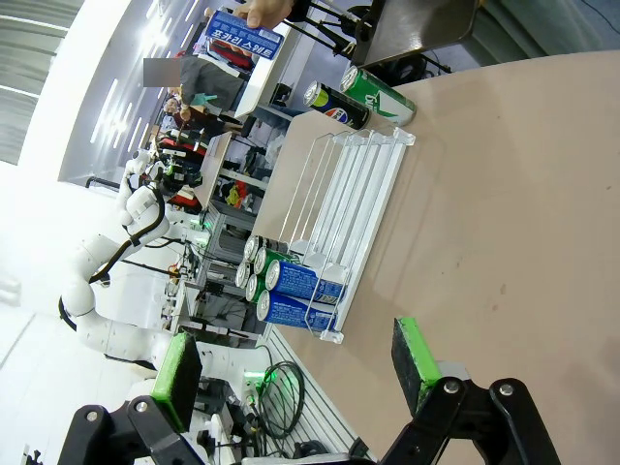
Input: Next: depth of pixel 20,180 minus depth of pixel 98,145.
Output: -1.28 meters.
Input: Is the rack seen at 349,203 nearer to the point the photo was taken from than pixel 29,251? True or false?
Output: True.
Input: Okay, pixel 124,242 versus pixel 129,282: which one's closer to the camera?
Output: Pixel 124,242.
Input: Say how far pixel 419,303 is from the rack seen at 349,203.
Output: 0.29 meters.
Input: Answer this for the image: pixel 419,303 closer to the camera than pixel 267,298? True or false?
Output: True.
